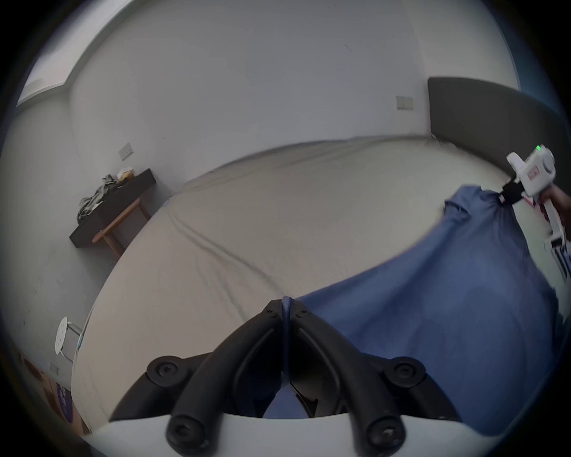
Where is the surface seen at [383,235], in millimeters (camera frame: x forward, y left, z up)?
(294, -190, -13)

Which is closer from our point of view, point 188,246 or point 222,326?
point 222,326

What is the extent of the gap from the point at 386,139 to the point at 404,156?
375 mm

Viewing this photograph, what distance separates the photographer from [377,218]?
337mm

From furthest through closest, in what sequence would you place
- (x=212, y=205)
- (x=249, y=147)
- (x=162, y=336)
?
(x=249, y=147), (x=212, y=205), (x=162, y=336)

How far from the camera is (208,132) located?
0.924 metres

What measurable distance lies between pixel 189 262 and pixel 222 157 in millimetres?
907

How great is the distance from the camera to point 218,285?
0.966 feet

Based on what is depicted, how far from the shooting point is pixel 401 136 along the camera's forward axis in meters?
0.886

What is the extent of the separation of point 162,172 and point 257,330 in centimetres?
144.6

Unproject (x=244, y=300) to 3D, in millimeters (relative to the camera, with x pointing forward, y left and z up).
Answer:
(259, 69, -117)

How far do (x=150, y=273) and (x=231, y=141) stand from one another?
933 mm

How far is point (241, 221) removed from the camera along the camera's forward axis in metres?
0.453

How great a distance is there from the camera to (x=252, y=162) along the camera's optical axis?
0.951 meters

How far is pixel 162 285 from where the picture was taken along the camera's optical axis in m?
0.325

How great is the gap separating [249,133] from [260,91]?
28.4 centimetres

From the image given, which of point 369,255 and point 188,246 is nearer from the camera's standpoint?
point 369,255

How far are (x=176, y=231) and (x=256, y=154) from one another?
0.746 meters

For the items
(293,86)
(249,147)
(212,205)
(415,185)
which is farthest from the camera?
(249,147)

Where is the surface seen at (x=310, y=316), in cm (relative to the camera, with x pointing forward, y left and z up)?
(8.3, -1.3, -4.7)

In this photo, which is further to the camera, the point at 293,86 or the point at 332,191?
the point at 293,86

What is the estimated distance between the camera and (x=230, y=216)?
0.492m

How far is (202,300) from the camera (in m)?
0.274
